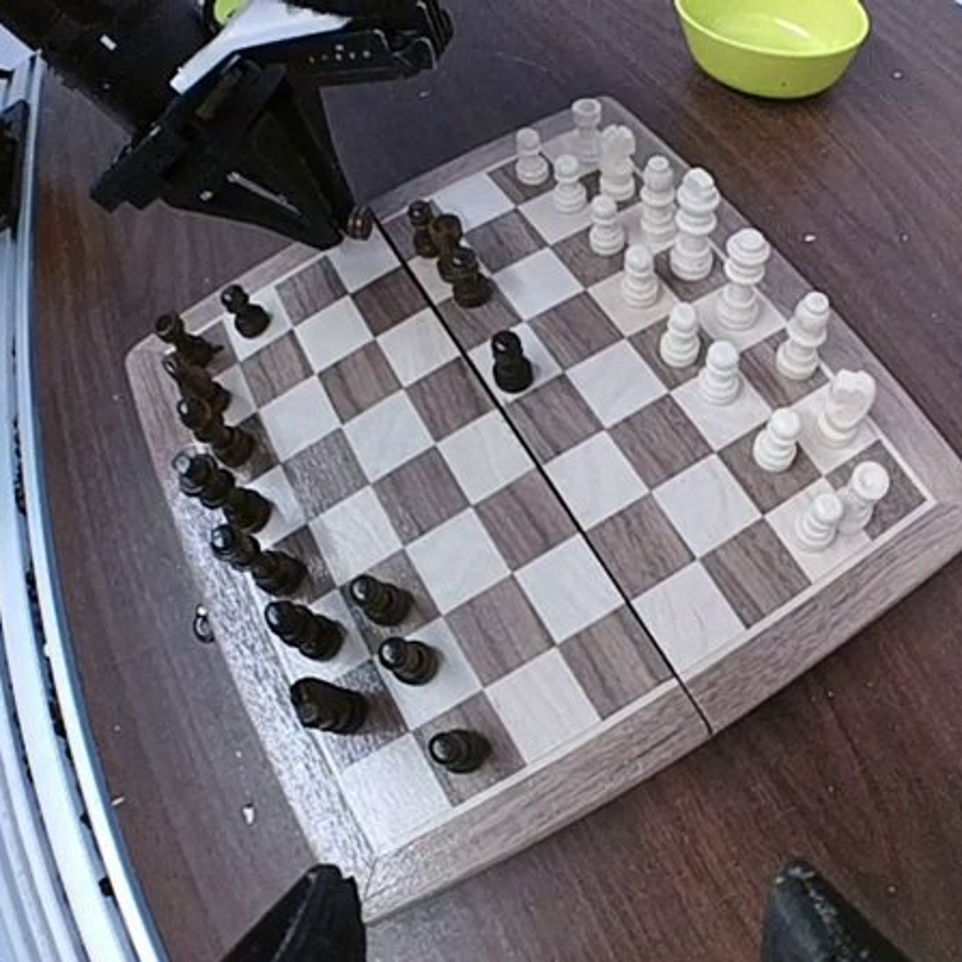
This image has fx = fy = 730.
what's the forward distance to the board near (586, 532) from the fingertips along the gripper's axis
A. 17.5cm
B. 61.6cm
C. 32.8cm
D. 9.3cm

A. 17.5cm

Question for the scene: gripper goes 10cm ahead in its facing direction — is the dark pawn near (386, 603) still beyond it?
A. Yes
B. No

A. Yes

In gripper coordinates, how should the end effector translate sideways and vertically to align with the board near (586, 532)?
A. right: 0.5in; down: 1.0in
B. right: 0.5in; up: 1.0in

A. right: 0.5in; down: 1.0in

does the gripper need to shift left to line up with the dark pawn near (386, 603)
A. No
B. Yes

B. Yes

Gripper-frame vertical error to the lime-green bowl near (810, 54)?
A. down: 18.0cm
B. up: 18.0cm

B. up: 18.0cm

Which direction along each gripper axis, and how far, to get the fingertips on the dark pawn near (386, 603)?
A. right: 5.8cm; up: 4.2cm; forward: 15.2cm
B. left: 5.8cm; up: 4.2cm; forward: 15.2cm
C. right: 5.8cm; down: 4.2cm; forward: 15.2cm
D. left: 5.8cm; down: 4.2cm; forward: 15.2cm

D. left: 5.8cm; down: 4.2cm; forward: 15.2cm

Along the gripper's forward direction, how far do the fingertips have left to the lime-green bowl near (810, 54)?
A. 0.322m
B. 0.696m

A. 0.322m

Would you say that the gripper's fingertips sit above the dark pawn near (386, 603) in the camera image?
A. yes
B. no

B. no

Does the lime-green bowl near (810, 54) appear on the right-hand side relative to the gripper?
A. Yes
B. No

A. Yes

